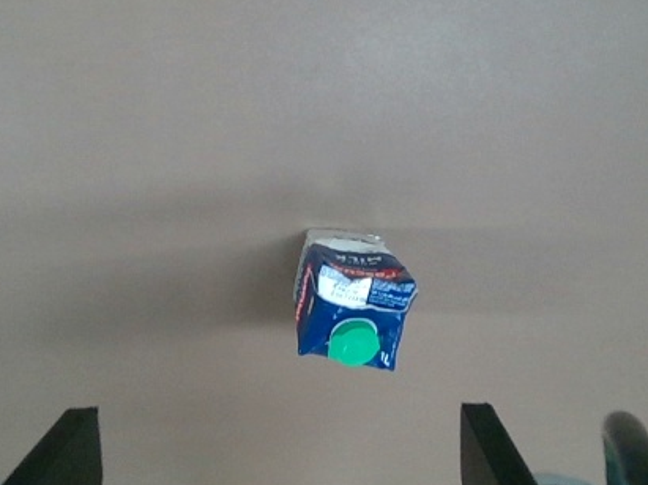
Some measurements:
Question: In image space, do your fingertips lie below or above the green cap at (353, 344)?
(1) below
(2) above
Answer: (1) below

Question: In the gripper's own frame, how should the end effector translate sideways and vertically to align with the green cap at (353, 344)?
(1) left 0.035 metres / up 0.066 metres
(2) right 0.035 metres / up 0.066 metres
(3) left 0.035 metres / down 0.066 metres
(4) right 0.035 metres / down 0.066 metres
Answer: (4) right 0.035 metres / down 0.066 metres

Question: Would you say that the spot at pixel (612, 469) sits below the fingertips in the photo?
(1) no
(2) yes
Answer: (2) yes

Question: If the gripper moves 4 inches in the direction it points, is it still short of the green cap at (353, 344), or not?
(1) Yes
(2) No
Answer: (1) Yes

